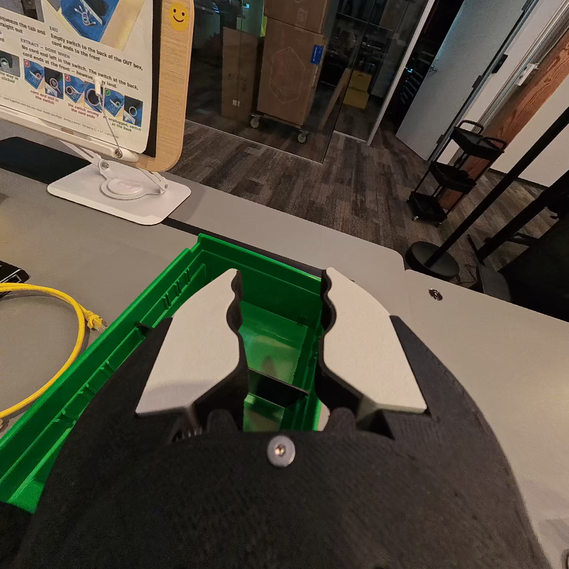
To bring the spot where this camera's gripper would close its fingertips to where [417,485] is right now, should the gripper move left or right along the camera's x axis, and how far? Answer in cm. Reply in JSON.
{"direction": "right", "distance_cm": 2.6}

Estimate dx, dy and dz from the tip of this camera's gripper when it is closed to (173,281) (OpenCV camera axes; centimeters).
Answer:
(-13.7, 0.4, 15.3)

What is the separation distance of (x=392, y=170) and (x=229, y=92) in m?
2.13

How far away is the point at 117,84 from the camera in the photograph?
12.67 inches

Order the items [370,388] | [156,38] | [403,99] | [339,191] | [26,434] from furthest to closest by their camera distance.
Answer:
[403,99], [339,191], [156,38], [26,434], [370,388]

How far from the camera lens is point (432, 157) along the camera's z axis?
11.311ft

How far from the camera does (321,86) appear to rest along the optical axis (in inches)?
151.76

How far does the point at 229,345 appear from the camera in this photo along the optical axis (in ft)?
0.26

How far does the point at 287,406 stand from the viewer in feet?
0.98

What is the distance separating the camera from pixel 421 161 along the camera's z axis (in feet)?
11.28

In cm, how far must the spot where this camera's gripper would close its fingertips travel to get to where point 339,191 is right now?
239.6

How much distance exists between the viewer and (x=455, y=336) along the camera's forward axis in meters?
0.50

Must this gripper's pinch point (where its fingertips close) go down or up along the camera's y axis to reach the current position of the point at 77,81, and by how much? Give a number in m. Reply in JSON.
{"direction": "up", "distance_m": 0.271}

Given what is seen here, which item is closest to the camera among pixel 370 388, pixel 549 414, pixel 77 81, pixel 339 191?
pixel 370 388

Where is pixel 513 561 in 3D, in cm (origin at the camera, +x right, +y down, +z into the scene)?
(3.6, 4.4, 3.8)

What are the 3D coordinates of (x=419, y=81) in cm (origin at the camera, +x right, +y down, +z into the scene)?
(210.0, -316.0, 371.4)

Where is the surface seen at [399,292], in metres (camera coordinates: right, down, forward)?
(0.243, 0.018, 0.503)

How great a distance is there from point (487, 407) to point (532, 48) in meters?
4.07

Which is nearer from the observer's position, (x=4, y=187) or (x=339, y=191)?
(x=4, y=187)

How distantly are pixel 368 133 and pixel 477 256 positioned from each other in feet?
8.87

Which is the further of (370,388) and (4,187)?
(4,187)

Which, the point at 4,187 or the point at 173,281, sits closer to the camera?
the point at 173,281

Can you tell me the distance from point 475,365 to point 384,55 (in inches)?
181.97

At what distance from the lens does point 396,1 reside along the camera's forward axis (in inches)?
121.22

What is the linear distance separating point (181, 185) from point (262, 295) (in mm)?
372

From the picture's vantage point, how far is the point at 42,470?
0.19m

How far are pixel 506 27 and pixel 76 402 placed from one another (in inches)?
175.65
